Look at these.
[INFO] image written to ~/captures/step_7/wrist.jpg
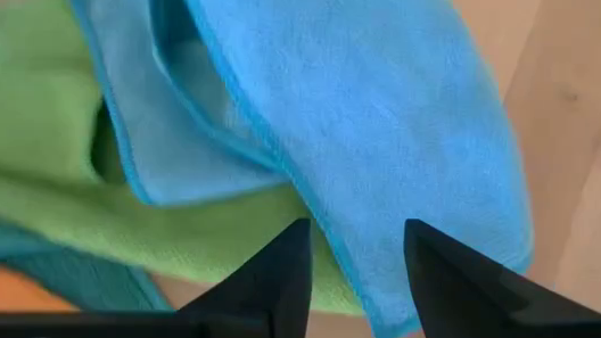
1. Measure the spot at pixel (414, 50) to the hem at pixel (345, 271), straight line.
About 0.101 m apart.
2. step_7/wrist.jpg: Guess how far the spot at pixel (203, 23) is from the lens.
0.153 m, roughly.
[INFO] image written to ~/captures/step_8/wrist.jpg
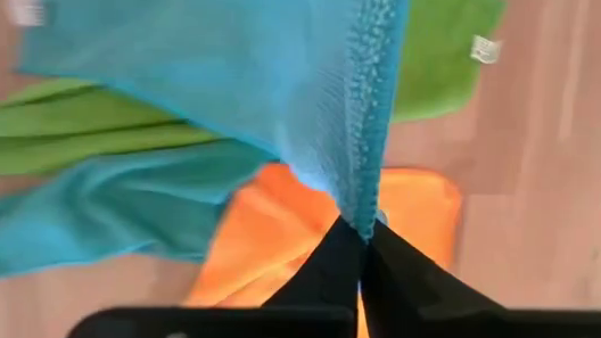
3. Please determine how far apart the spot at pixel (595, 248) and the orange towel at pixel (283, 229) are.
roughly 0.319 m
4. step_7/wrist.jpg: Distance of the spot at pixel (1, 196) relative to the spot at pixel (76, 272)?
It comes to 0.049 m.
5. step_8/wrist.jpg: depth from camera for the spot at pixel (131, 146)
About 0.286 m.
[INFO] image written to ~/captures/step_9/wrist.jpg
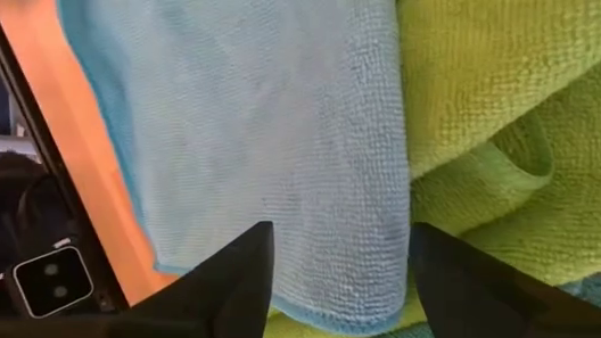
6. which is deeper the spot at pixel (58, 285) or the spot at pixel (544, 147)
The spot at pixel (58, 285) is deeper.
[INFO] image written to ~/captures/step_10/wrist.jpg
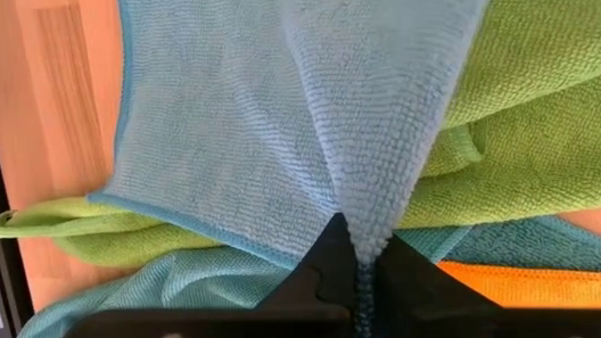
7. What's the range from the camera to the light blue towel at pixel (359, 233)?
Maybe 0.093 m.
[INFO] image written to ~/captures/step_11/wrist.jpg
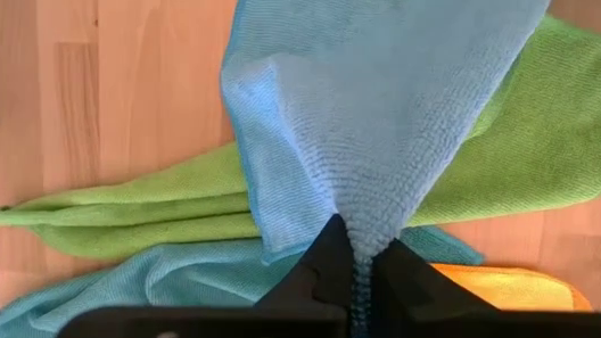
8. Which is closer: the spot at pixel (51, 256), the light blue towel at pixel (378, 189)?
It looks like the light blue towel at pixel (378, 189) is nearer.
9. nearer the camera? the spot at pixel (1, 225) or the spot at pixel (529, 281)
I'd say the spot at pixel (529, 281).
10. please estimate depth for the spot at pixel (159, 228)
It's roughly 0.264 m from the lens.
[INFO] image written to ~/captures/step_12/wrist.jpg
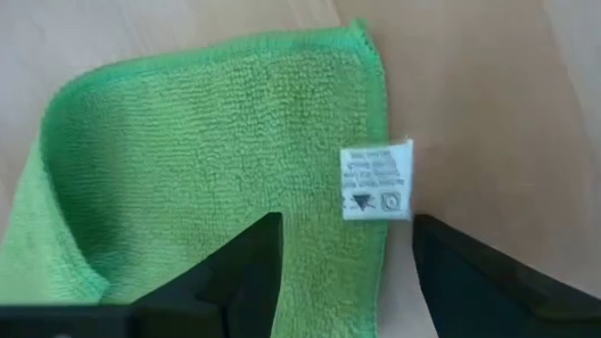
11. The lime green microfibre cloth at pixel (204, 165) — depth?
The lime green microfibre cloth at pixel (204, 165) sits about 0.130 m away.
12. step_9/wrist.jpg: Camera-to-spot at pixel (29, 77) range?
The depth is 0.309 m.
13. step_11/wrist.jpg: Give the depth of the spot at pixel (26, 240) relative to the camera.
Estimated at 0.299 m.
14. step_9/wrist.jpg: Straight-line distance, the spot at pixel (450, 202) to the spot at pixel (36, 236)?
That's roughly 0.314 m.
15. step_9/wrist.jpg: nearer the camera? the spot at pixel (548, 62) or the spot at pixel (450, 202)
the spot at pixel (548, 62)
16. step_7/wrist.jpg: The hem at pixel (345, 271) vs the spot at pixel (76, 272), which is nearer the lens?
The nearer one is the hem at pixel (345, 271).
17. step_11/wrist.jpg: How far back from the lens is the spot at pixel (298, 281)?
Around 0.068 m.
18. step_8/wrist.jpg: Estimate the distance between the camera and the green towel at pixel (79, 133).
It's about 0.292 m away.
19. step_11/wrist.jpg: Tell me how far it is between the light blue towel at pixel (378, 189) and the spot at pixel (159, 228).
Approximately 0.207 m.
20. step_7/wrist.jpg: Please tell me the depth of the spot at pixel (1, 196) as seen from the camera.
Depth: 0.174 m.
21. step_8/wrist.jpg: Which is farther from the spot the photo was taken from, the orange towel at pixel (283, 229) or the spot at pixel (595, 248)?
The spot at pixel (595, 248) is the farther one.
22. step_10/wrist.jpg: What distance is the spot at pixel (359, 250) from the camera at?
Depth: 0.084 m.
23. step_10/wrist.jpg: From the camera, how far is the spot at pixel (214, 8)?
Somewhere near 0.191 m.
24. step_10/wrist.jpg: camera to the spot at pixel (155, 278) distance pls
Roughly 0.214 m.
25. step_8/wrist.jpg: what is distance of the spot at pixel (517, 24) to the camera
0.323 m from the camera.
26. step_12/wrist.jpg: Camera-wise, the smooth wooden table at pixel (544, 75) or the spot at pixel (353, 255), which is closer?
The smooth wooden table at pixel (544, 75), by the look of it.
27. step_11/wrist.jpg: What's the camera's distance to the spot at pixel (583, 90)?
Maybe 0.241 m.
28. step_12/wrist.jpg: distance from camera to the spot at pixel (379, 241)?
Estimated at 0.109 m.
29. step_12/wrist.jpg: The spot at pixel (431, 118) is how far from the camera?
Roughly 0.100 m from the viewpoint.
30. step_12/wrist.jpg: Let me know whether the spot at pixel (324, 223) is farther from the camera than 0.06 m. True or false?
True.
